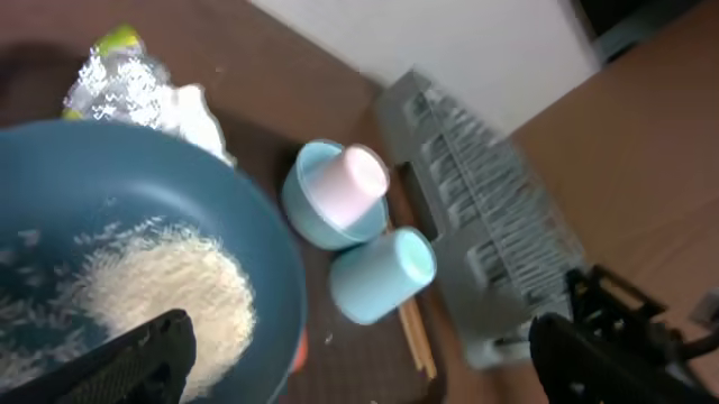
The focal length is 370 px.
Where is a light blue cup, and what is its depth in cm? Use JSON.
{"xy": [382, 275], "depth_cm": 32.2}
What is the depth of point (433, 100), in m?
0.736
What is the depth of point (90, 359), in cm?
6.7
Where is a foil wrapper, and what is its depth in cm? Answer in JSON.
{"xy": [134, 91], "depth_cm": 27.4}
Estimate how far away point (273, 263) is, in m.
0.278
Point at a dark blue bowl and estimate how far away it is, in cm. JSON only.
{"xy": [112, 168], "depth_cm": 24.5}
